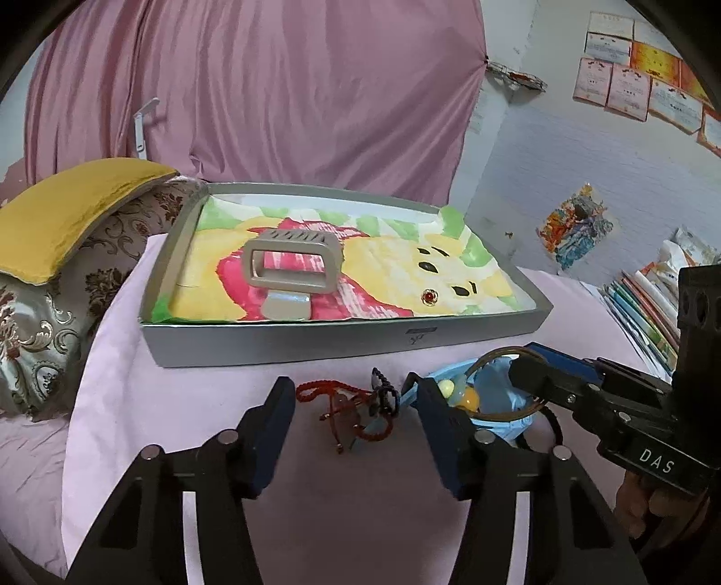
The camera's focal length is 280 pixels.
[INFO] camera depth of pixel (347,117): 98.7cm.
[INFO] pixel (225,242)/pixel (174,123) farther from lens: Pixel (174,123).
[INFO] pixel (404,344) minus pixel (441,376) depth: 2.6cm.
[INFO] pixel (581,290) camera range: 42.9cm.
[INFO] estimated depth of pixel (332,273): 16.5cm.
